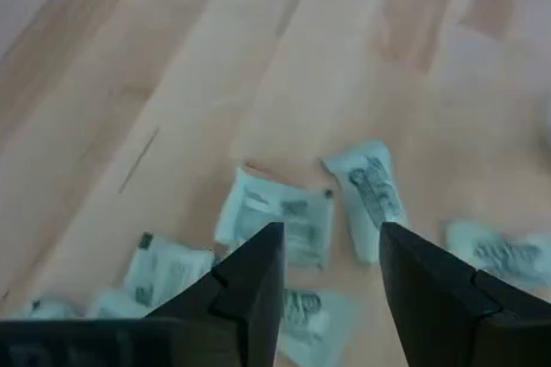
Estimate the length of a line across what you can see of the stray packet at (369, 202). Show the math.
Actual size: about 2.5 cm
Edge pixels: (346, 211), (396, 192)
Apparent size = sqrt((396 - 346)^2 + (211 - 192)^2) = 53 px
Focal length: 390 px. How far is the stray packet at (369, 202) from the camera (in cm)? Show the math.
Depth = focal length * actual size / apparent size = 390 * 2.5 / 53 = 18.4 cm
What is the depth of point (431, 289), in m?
0.074
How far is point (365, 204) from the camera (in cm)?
17.7
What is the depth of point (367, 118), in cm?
20.3
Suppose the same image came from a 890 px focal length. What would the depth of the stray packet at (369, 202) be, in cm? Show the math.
Depth = focal length * actual size / apparent size = 890 * 2.5 / 53 = 42.0 cm
